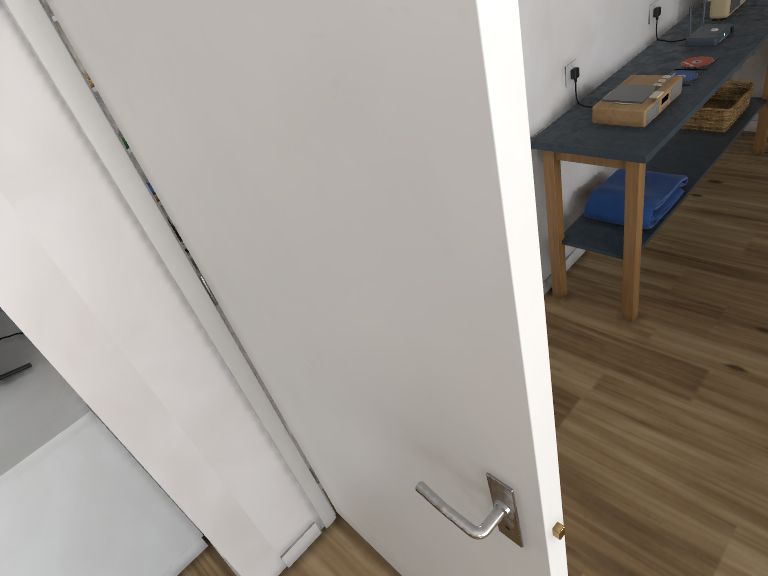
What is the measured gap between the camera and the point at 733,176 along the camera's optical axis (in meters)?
2.907

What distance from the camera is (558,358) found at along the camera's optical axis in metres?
2.216

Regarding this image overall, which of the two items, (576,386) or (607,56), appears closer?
(576,386)

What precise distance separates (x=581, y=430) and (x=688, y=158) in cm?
151.4

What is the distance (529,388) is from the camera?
517 millimetres

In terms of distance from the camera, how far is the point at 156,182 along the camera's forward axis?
1075 millimetres

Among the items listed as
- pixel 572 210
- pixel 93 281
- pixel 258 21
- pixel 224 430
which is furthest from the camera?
pixel 572 210

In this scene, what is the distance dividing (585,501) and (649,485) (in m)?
0.211

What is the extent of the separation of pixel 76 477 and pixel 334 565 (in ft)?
2.779

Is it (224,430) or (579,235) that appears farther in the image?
(579,235)

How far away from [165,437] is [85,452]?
36.8 centimetres

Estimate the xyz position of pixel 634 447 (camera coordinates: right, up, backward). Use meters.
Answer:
(0.863, -0.550, -1.828)

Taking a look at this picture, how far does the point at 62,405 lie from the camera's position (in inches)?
60.38

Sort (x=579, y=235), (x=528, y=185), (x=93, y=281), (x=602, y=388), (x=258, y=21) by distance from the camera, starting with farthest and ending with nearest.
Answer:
(x=579, y=235) → (x=602, y=388) → (x=93, y=281) → (x=258, y=21) → (x=528, y=185)

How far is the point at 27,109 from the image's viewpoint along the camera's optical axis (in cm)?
93.9

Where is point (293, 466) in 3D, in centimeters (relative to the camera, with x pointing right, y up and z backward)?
(-28.4, -55.9, -166.3)

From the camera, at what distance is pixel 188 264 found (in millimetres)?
1225

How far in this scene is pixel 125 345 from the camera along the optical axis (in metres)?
1.188

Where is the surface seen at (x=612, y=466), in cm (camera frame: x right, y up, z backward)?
(77.3, -60.4, -179.4)

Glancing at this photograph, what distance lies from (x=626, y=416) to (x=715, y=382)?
356mm

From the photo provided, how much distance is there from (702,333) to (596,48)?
1.257 meters

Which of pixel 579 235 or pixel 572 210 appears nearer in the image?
pixel 579 235

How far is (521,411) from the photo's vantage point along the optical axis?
54.6 cm
